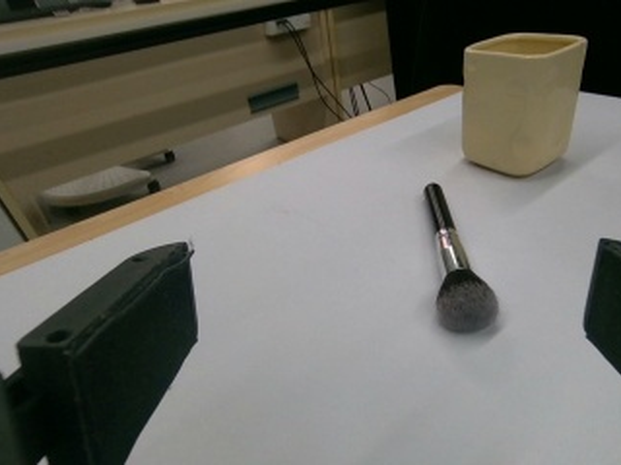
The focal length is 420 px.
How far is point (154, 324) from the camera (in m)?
0.08
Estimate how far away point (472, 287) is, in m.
0.24
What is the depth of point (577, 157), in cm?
41.2
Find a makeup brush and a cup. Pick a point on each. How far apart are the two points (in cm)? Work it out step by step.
Makeup brush: at (466, 299), depth: about 23.7 cm
Cup: at (521, 66), depth: about 33.3 cm
Difference in the image plane: about 18.4 cm
Depth difference = 33.3 - 23.7 = 9.6 cm
Total distance = sqrt(difference in the image plane^2 + depth difference^2) = sqrt(18.4^2 + 9.6^2) = 20.8 cm
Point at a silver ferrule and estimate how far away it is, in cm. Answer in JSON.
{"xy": [449, 247], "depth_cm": 28.9}
